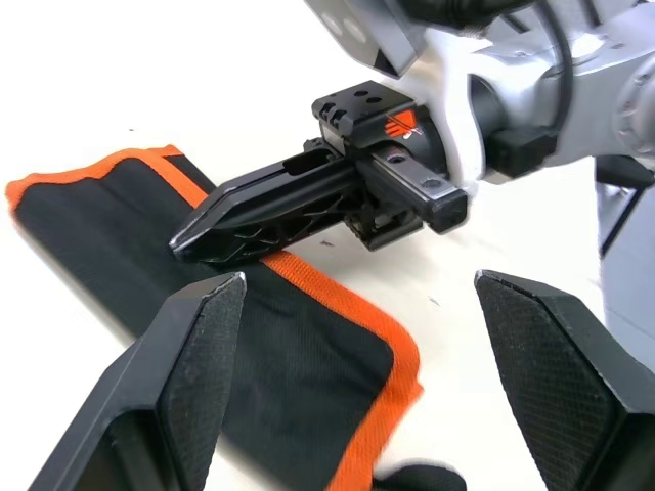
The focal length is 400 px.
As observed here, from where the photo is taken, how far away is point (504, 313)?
8.7 cm

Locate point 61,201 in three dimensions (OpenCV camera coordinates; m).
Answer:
(-0.121, -0.020, 0.180)

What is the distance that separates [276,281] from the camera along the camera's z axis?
18.4cm

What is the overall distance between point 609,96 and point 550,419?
167 millimetres

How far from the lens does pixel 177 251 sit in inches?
6.13

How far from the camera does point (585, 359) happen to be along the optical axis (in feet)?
0.203

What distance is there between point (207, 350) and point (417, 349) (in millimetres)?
128

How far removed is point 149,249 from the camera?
0.578 ft

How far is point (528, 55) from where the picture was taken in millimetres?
176

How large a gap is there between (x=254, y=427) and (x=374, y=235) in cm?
9.3

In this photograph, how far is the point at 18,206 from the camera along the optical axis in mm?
175

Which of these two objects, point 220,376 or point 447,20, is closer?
point 220,376

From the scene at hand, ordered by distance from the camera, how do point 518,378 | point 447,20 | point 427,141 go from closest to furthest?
point 518,378, point 447,20, point 427,141

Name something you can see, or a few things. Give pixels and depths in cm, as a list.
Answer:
- fabric (113, 231): 17.7 cm

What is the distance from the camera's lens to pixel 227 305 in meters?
0.086

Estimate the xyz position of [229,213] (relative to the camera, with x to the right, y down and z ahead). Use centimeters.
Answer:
(-3.9, -1.3, 15.9)

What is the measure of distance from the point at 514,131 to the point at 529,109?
0.043 ft

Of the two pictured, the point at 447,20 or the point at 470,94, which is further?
the point at 470,94
